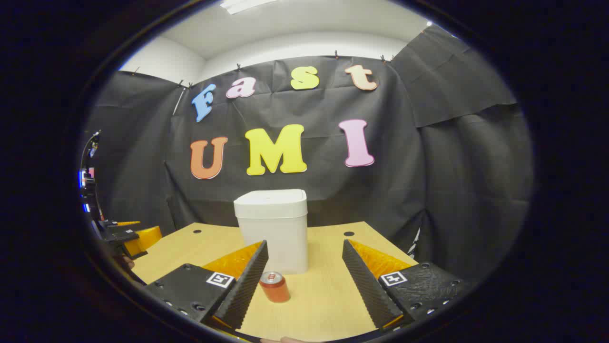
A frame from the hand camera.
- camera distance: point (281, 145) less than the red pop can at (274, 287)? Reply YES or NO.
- NO
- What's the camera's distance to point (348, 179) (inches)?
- 31.9 inches
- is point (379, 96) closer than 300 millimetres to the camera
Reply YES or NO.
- NO
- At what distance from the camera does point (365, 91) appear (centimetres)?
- 78.3 centimetres
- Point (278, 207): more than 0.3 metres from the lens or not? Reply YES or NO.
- YES
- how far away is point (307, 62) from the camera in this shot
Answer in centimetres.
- 83.6 centimetres
